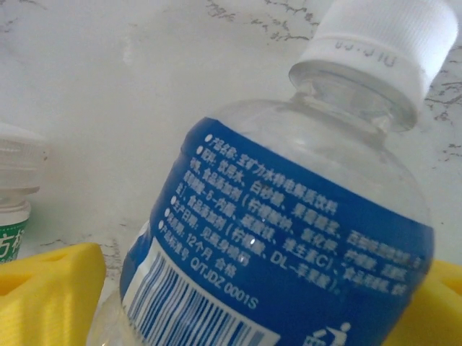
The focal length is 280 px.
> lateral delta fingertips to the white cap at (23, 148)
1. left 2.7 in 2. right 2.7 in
1.
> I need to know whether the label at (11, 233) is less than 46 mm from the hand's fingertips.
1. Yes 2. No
2.
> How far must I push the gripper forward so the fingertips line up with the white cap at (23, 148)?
0.5 in.
